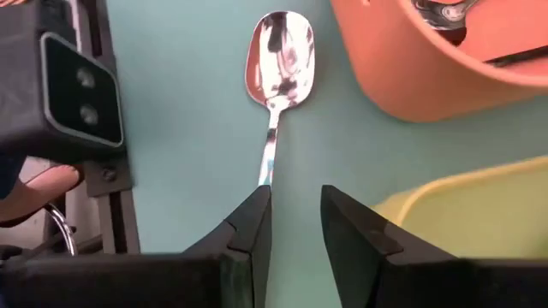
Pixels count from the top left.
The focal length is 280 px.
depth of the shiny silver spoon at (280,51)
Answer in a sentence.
That's 14.2 cm.
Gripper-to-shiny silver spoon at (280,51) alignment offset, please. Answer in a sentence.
It needs 0.6 cm left and 5.5 cm up.
